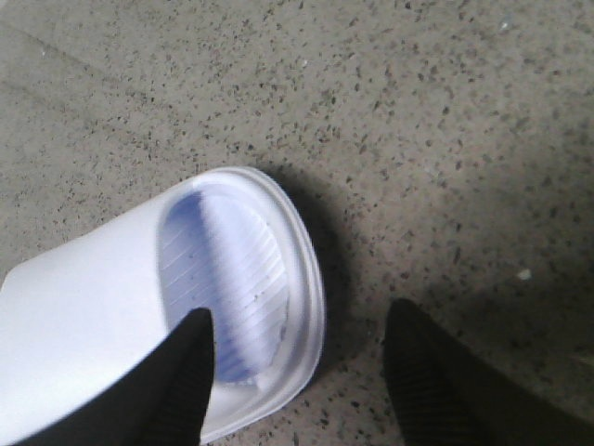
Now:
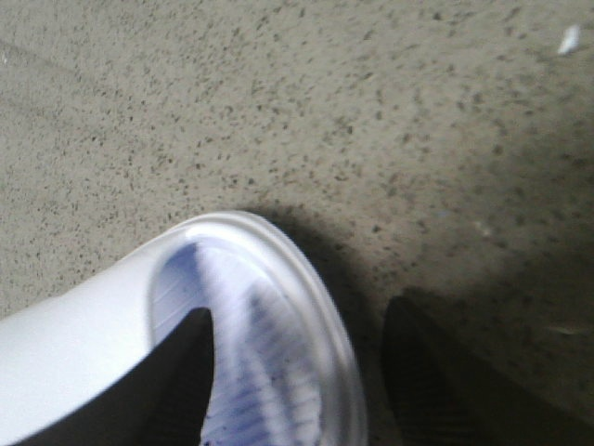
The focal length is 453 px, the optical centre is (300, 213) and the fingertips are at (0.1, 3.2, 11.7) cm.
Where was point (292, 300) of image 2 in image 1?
[278, 235]
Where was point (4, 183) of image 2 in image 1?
[37, 160]
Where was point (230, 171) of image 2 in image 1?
[234, 139]
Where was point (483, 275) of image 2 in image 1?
[427, 209]
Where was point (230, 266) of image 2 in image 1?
[228, 209]
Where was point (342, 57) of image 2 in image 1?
[331, 40]
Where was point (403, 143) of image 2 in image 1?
[374, 109]
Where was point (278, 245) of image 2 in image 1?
[271, 191]
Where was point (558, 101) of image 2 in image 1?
[493, 69]
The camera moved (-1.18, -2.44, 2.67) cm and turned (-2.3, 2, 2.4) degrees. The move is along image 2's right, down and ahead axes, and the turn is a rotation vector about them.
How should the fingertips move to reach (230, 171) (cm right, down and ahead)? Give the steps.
Same point in image 1: (234, 139)
Lens distortion: small
Corrected for the turn = (234, 139) rotated by (2.3, -2, -2.4) degrees = (214, 123)
Parallax in y = 123 - 171 = -48 px
Pixels from centre = 123 - 213 = -90 px
Depth = (focal length * move down - pixels from centre * move ahead) / parallax = (453 * (-2.44) - (-90) * 2.67) / (-48) = (-1105.32 - (-240.3)) / (-48) = -865.02 / (-48) = 18.0 cm
Right of the camera = (x - centre x) * depth / focal length = (230 - 300) * 18.0 / 453 = -2.8 cm
Down from the camera = (y - centre y) * depth / focal length = (171 - 213) * 18.0 / 453 = -1.7 cm
From the fingertips = (right, down, depth) - fingertips = (-2.8, -1.7, 18.0) - (0.1, 3.2, 11.7) = (-2.9, -4.9, 6.3) cm
Between the fingers? no
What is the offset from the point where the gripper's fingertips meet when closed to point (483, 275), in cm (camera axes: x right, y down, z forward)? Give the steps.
Same point in image 1: (427, 209)
Lens distortion: small
Corrected for the turn = (427, 209) rotated by (2.3, -2, -2.4) degrees = (410, 186)
Parallax in y = 186 - 275 = -89 px
Pixels from centre = 186 - 213 = -27 px
Depth = (focal length * move down - pixels from centre * move ahead) / parallax = (453 * (-2.44) - (-27) * 2.67) / (-89) = (-1105.32 - (-72.09)) / (-89) = -1033.23 / (-89) = 11.6 cm
Right of the camera = (x - centre x) * depth / focal length = (483 - 300) * 11.6 / 453 = 4.7 cm
Down from the camera = (y - centre y) * depth / focal length = (275 - 213) * 11.6 / 453 = 1.6 cm
From the fingertips = (right, down, depth) - fingertips = (4.7, 1.6, 11.6) - (0.1, 3.2, 11.7) = (4.6, -1.6, -0.1) cm
Between the fingers? maybe
